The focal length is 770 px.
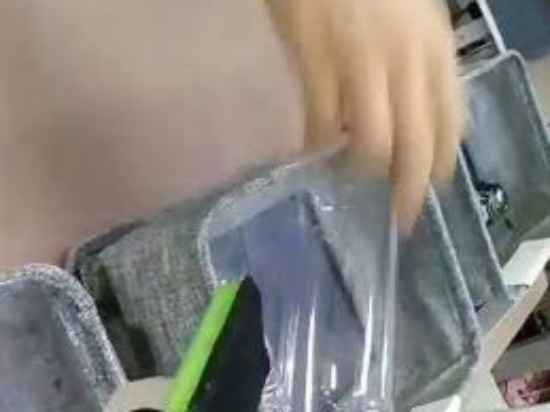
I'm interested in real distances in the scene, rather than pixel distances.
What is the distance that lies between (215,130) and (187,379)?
1.607 ft

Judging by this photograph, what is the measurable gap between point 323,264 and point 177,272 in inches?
9.97

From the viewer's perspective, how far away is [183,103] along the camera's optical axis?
58.3cm

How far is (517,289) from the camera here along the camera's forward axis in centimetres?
73.0

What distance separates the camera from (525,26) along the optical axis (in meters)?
1.772

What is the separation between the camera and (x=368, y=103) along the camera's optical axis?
35.5 centimetres

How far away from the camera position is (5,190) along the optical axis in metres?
0.440

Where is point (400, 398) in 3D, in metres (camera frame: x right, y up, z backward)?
(0.099, -0.160, -0.620)

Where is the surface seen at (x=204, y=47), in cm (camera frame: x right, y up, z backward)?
(-6.0, 12.8, -62.3)

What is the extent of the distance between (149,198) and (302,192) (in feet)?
0.504

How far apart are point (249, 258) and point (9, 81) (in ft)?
0.709

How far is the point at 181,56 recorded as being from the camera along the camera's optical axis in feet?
1.956

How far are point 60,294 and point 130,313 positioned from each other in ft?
0.315

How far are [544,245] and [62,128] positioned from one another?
55.7 cm

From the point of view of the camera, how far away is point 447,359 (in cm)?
63.4

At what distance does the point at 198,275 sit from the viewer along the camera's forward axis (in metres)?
0.392

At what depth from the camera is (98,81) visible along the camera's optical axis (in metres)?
0.523

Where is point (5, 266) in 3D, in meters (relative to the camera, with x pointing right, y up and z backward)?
(-0.155, -0.036, -0.424)
